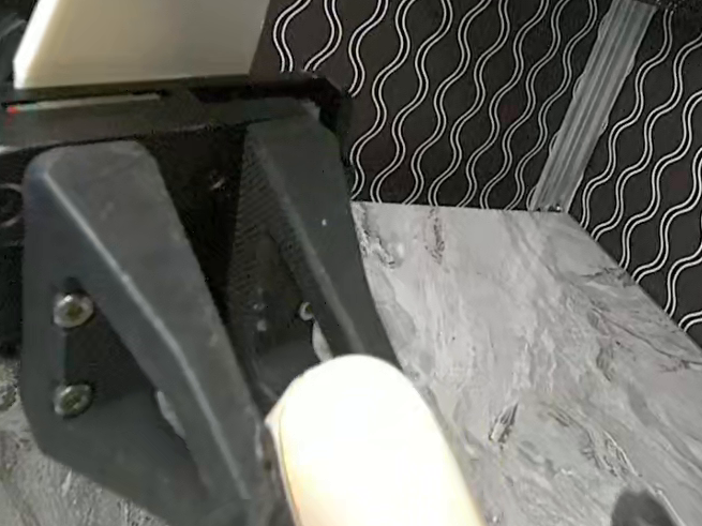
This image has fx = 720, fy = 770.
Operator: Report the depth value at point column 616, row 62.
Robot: roughly 85.5 centimeters
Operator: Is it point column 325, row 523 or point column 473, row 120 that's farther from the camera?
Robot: point column 473, row 120
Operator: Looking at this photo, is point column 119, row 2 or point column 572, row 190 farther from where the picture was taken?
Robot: point column 572, row 190
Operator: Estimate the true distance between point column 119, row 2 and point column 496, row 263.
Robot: roughly 63.9 centimeters
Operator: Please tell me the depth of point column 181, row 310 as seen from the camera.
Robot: roughly 12.9 centimeters
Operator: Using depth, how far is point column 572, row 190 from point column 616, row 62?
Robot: roughly 17.3 centimeters
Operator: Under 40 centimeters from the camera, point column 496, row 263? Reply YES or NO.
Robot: NO
